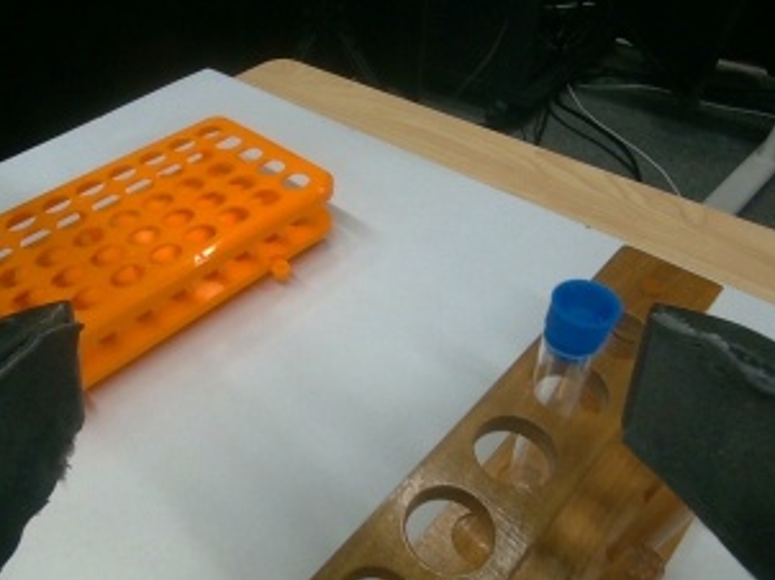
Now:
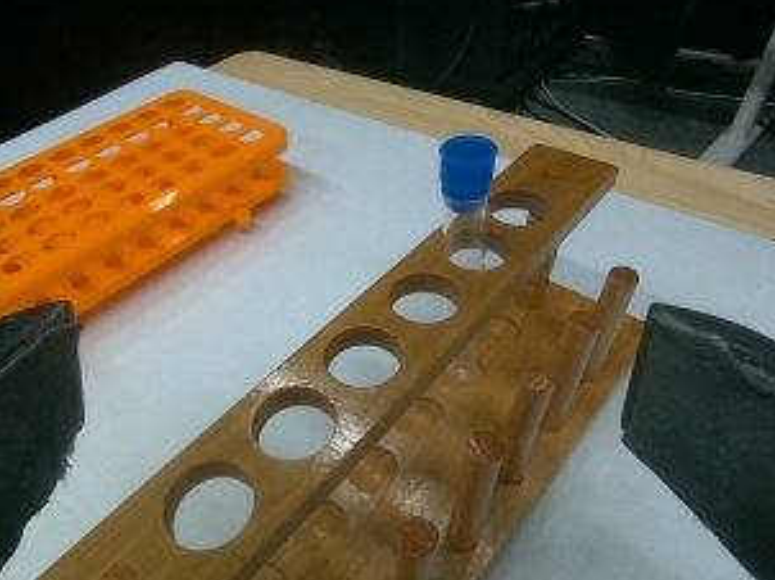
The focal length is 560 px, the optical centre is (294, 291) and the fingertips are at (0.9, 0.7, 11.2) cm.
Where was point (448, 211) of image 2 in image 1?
[548, 353]
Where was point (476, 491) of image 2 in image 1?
out of view
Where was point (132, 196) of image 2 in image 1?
[168, 245]
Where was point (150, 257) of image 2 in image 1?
[182, 313]
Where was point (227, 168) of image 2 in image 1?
[272, 218]
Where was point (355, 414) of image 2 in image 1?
out of view
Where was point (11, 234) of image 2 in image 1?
[38, 284]
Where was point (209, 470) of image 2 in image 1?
out of view
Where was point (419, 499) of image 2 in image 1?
out of view
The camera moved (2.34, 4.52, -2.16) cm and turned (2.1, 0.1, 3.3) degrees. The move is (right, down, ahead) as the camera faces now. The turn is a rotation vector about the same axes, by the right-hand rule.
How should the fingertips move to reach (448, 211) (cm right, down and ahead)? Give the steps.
Match in image 1: (548, 353)
Lens distortion: small
With the camera's turn undone = (548, 353) rotated by (-2.1, -0.1, -3.3) degrees = (552, 359)
Shift in y = 359 − 211 = 148 px
Pixels from centre = 359 − 291 = 68 px
Depth = (focal length × move down − pixels from centre × move ahead) ÷ shift = (560 × 4.52 − 68 × (-2.16)) ÷ 148 = (2531.2 − (-146.88)) ÷ 148 = 2678.08 ÷ 148 = 18.1 cm
Right of the camera = (x − centre x) × depth ÷ focal length = (448 − 294) × 18.1 ÷ 560 = 5.0 cm
Down from the camera = (y − centre y) × depth ÷ focal length = (211 − 291) × 18.1 ÷ 560 = -2.6 cm
Offset = (right, down, depth) − fingertips = (5.0, -2.6, 18.1) − (0.9, 0.7, 11.2) = (4.1, -3.3, 6.9) cm
Between the fingers? no
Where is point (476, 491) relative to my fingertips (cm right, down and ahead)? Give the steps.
Match in image 1: out of view, so can't triangulate
Depth by eye ≈ 15.9 cm
Right of the camera = (x − centre x) × depth ÷ focal length = (476 − 294) × 15.9 ÷ 560 = 5.2 cm
Down from the camera = (y − centre y) × depth ÷ focal length = (491 − 291) × 15.9 ÷ 560 = 5.7 cm
Offset = (right, down, depth) − fingertips = (5.2, 5.7, 15.9) − (0.9, 0.7, 11.2) = (4.3, 5.0, 4.7) cm
Between the fingers? no
